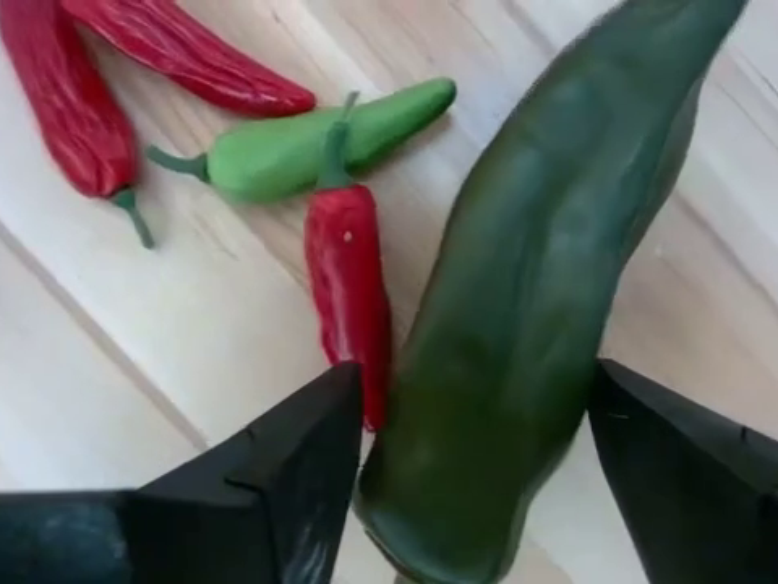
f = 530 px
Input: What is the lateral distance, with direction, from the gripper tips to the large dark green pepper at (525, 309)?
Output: 0.6 cm right
